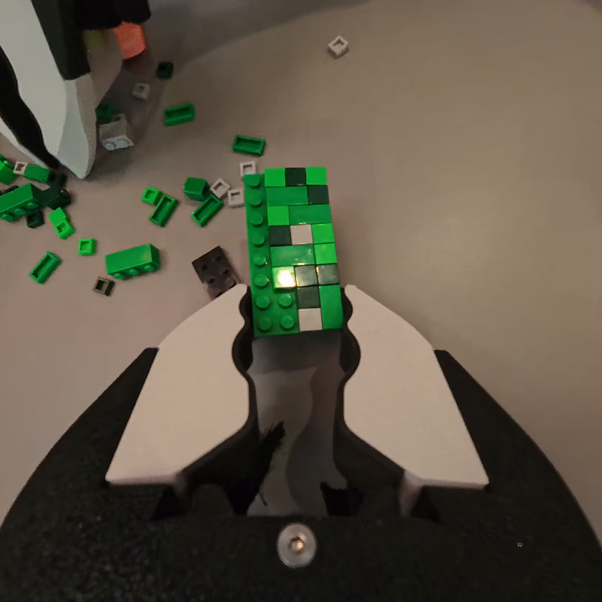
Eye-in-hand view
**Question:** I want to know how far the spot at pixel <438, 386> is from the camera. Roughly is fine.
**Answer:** Approx. 3 in

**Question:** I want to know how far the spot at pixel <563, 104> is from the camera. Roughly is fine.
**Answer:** Approx. 6 in

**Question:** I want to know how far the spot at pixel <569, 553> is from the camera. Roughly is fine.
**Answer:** Approx. 2 in

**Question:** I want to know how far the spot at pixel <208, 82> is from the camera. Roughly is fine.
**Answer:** Approx. 7 in

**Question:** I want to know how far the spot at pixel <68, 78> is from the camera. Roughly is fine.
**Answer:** Approx. 5 in

